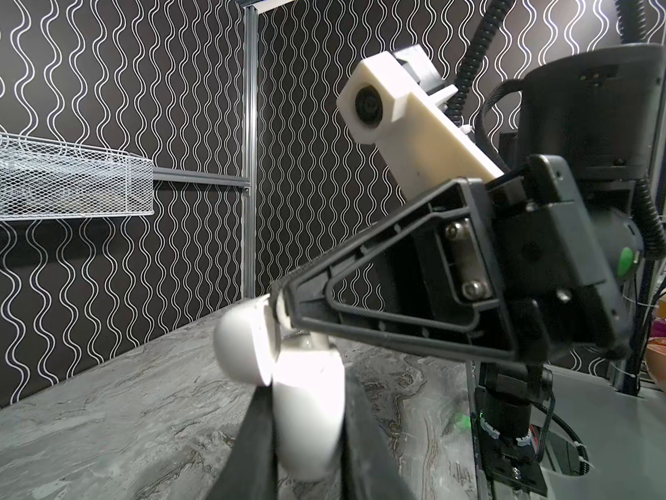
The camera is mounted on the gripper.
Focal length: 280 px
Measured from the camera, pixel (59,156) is 47 cm away.
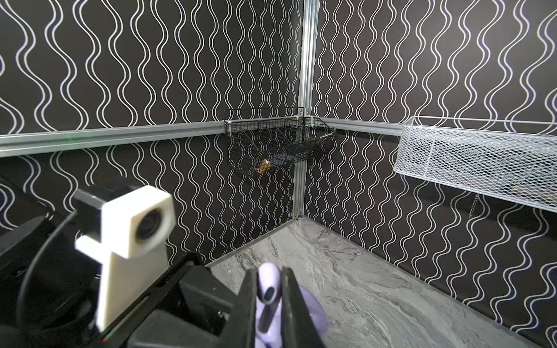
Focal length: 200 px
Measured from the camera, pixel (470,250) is 49 cm away.
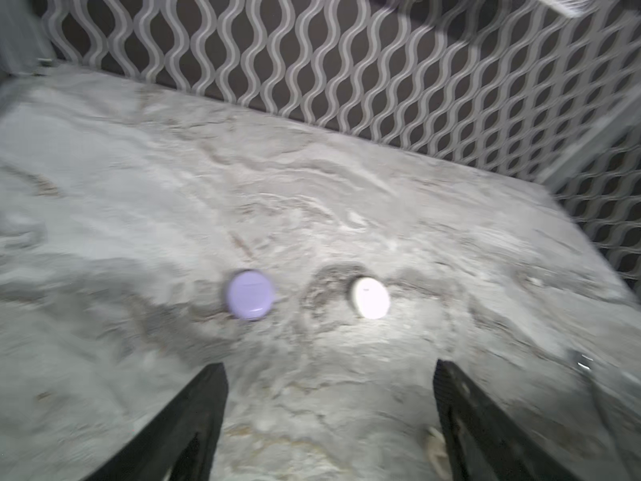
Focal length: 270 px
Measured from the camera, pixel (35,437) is 21 cm away.
